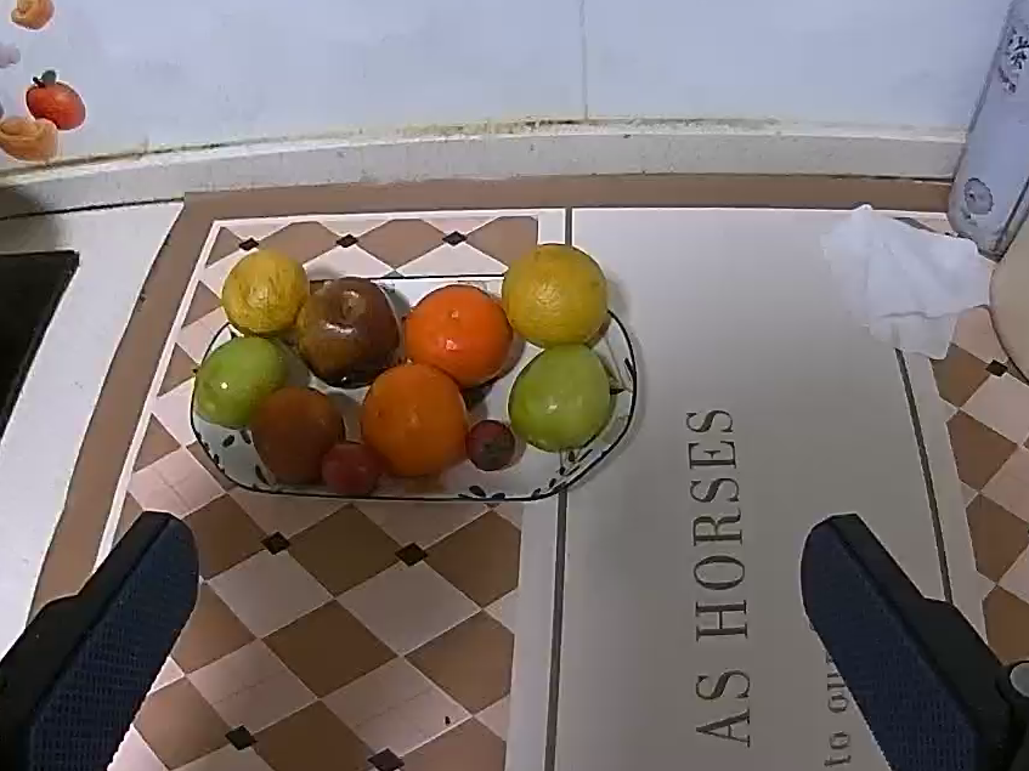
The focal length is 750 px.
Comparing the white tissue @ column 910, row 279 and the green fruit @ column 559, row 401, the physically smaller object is the green fruit.
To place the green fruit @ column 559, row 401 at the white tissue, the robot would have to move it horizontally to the right in the image.
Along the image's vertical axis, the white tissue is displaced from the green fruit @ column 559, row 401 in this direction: up.
